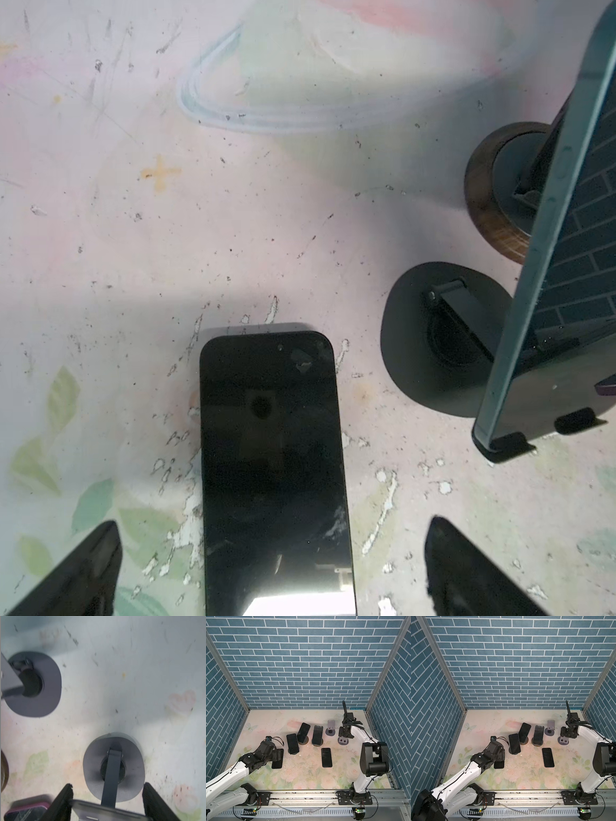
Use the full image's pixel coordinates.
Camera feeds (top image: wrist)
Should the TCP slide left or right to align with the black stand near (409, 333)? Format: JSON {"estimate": "right"}
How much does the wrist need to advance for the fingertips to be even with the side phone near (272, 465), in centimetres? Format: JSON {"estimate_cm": 7.1}
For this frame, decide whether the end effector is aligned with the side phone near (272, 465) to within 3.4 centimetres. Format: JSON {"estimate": false}
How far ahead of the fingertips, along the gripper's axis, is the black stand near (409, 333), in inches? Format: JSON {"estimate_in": 4.7}
